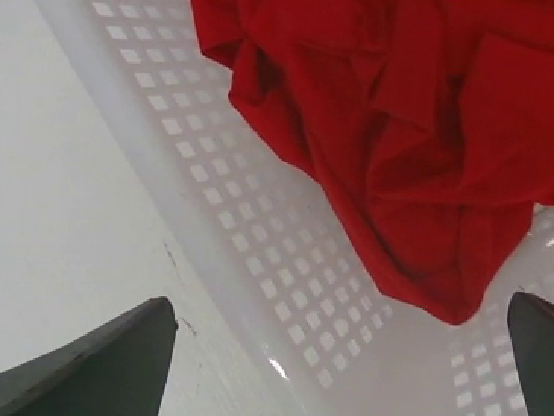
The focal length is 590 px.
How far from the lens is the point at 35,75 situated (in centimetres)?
35.9

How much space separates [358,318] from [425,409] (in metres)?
0.052

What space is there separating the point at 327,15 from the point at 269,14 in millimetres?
32

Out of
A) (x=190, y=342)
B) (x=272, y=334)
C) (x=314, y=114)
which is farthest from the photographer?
(x=190, y=342)

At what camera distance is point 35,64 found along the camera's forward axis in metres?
0.359

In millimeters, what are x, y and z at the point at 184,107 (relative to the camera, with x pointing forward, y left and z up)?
(245, 36, 40)

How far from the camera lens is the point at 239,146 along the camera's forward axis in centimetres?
26.0

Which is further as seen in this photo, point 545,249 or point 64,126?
point 64,126

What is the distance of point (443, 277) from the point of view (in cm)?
25.7

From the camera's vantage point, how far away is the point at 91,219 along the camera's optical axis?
359 millimetres

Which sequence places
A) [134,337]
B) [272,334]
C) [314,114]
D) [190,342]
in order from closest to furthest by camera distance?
[134,337]
[272,334]
[314,114]
[190,342]

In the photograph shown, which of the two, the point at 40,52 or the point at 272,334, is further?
the point at 40,52

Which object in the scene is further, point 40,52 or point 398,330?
point 40,52

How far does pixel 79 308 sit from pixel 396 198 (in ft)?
0.740

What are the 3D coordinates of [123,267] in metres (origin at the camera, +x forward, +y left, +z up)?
(0.357, 0.088, -0.035)

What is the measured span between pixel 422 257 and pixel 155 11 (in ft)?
0.510

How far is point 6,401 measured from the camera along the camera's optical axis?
0.087 m

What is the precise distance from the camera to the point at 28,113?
0.364 metres

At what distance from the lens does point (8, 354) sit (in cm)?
39.2

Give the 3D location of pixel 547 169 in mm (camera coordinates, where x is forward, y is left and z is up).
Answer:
(231, -110, 16)

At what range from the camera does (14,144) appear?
0.370 metres

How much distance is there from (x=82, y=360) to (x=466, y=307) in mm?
184

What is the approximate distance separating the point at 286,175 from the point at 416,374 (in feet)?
0.350
